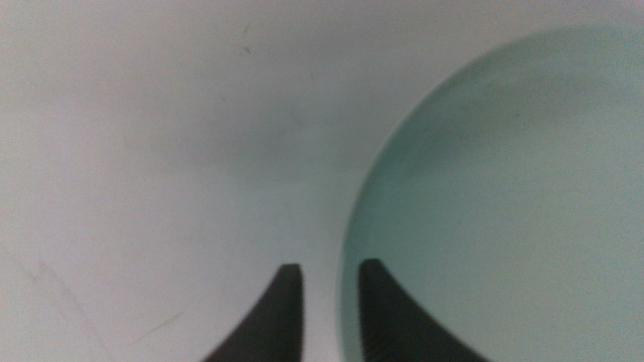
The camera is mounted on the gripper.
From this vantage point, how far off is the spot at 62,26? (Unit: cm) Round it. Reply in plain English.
The spot at 62,26 lies at roughly 16 centimetres from the camera.
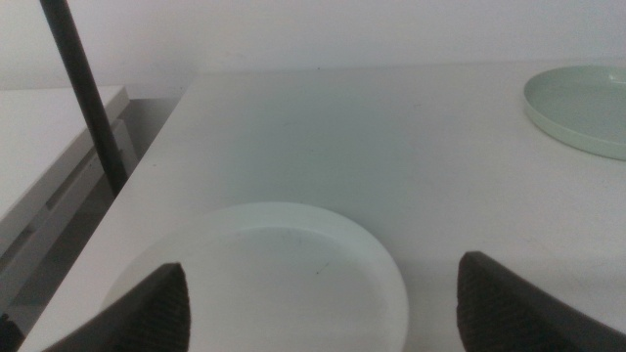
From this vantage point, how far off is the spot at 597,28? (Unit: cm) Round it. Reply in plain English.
The spot at 597,28 lies at roughly 60 centimetres from the camera.
